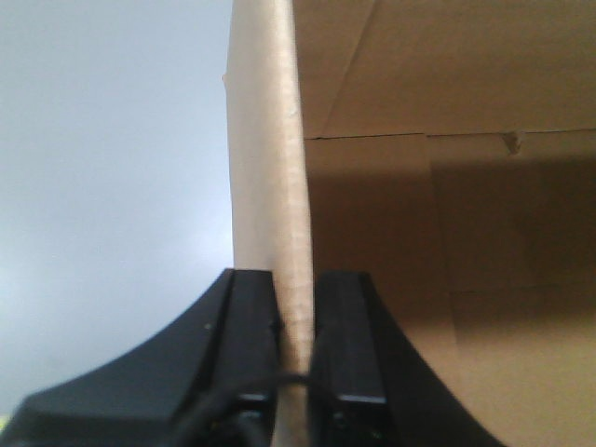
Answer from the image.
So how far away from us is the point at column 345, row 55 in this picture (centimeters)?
24 centimeters or so.
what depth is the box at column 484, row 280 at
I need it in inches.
Maybe 14 inches.
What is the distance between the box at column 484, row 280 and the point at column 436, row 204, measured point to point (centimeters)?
7 centimeters or so.
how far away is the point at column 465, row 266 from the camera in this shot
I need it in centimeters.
The camera is 35 centimeters from the point at column 465, row 266.
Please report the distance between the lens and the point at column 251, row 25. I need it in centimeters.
Roughly 14 centimeters.
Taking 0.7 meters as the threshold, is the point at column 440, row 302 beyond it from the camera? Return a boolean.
false
